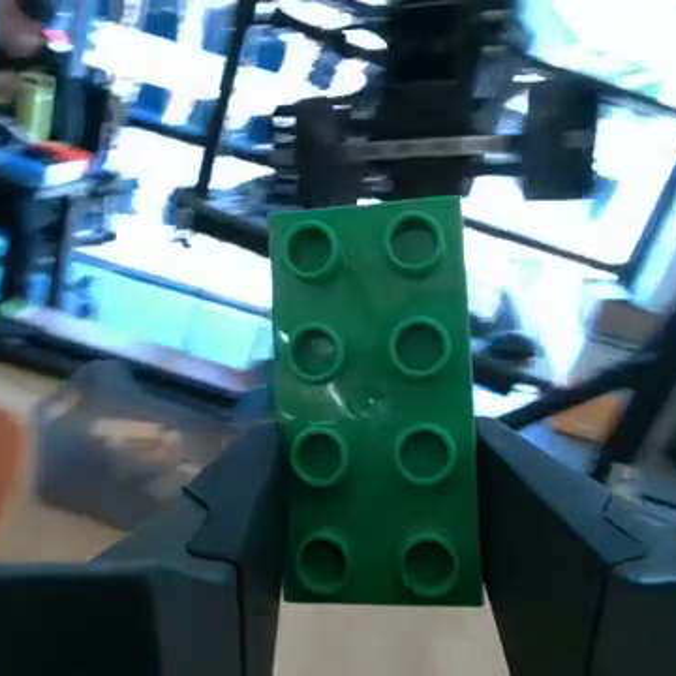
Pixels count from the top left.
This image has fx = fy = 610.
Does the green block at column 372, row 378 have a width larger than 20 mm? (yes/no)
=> Yes
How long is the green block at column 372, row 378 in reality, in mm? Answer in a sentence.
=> The true length of the green block at column 372, row 378, not its pixel size, is 63 mm.
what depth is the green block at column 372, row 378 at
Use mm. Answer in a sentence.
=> Along the camera's viewing axis, the green block at column 372, row 378 is 96 mm out.
